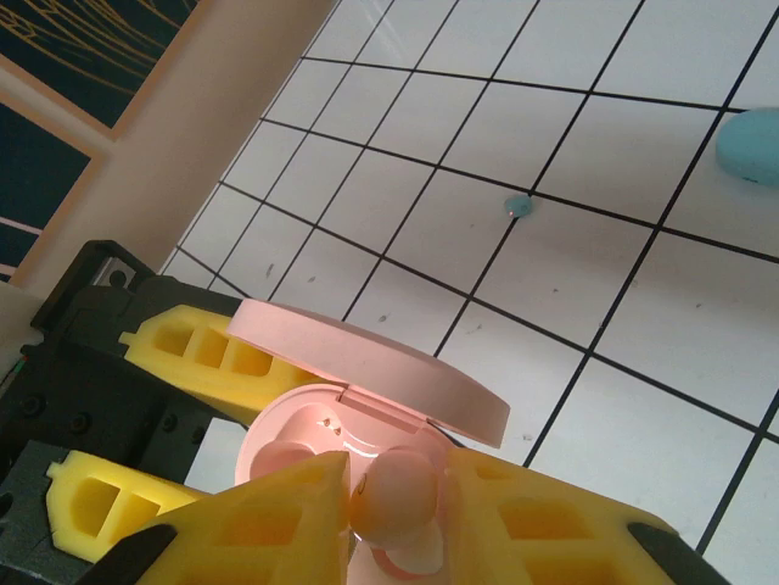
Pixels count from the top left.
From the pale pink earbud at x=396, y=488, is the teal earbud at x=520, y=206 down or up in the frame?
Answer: Up
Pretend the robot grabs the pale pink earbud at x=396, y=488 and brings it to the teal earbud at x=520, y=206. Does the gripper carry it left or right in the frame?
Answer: Right
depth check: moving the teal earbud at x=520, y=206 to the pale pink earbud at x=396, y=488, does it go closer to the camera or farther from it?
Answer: Closer
